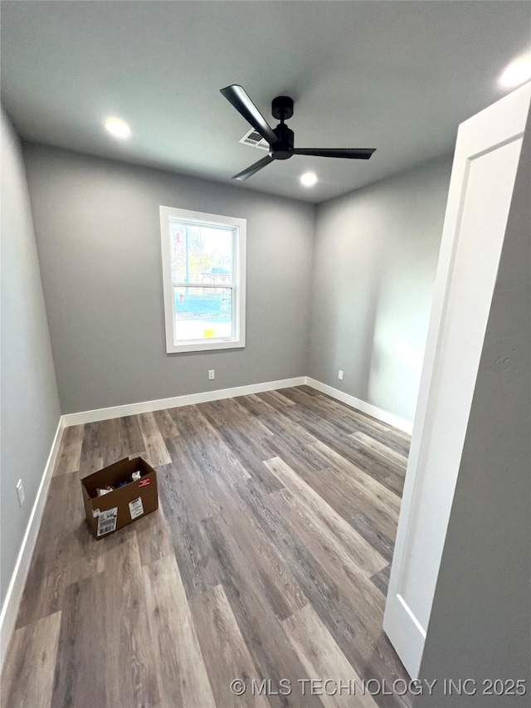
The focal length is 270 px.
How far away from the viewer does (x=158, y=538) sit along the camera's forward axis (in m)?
1.51

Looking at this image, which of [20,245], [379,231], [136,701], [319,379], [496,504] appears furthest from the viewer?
[319,379]

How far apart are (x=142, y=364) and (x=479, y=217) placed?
307 cm

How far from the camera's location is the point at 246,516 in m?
1.68

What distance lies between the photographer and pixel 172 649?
1041mm

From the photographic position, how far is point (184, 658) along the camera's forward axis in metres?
1.02

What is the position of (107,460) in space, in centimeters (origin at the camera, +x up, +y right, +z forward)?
(-89, -133, 223)

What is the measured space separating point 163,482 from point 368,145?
10.2 feet

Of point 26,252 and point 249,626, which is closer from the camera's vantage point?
point 249,626

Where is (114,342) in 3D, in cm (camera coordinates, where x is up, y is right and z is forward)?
(12, -161, 284)

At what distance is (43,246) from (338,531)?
3.30 meters

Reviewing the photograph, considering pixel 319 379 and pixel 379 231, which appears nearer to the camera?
pixel 379 231

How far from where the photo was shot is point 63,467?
2.12m

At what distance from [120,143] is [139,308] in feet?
4.72

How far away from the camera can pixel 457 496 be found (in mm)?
448

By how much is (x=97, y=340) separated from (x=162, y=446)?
51.6 inches

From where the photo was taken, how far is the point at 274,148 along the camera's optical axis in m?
1.72

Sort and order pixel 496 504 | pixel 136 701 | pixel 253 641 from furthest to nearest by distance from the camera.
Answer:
pixel 253 641, pixel 136 701, pixel 496 504

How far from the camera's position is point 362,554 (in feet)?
4.79

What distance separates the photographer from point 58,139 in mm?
2180

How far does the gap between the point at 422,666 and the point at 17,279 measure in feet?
8.15

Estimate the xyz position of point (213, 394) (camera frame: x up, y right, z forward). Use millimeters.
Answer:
(-532, -679, 3490)

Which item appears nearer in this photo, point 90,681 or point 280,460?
point 90,681
